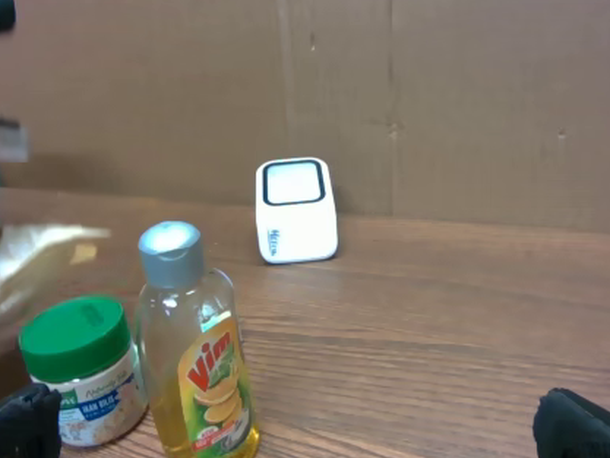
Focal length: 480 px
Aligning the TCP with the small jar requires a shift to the left.
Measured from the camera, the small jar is 29.4cm away.
